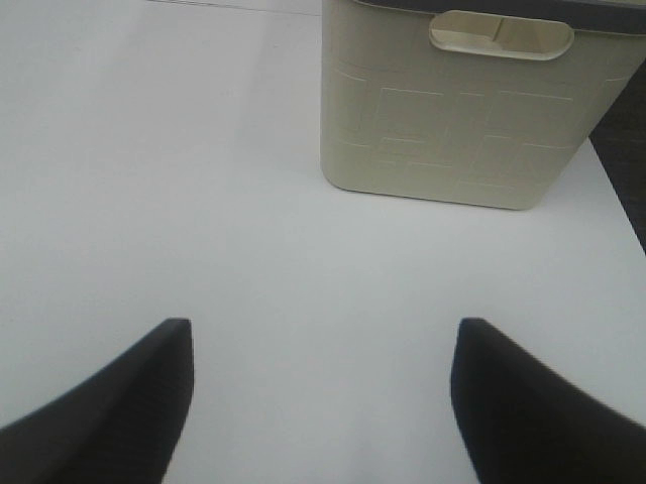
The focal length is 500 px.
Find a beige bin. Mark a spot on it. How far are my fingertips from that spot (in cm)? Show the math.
Where the fingertips would meet: pixel (324, 355), depth ≈ 12.0 cm
Beige bin: pixel (456, 105), depth ≈ 37.1 cm
Ahead = object depth - fingertip depth = 37.1 - 12.0 = 25.1 cm
Right of the fingertips ≈ 9.7 cm
Down from the fingertips ≈ -11.9 cm
Distance = √(ahead² + right² + down²) = √(25.1² + 9.7² + (-11.9)²) = 29.4 cm
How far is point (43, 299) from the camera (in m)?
0.387
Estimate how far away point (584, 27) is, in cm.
30.8
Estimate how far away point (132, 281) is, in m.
0.403
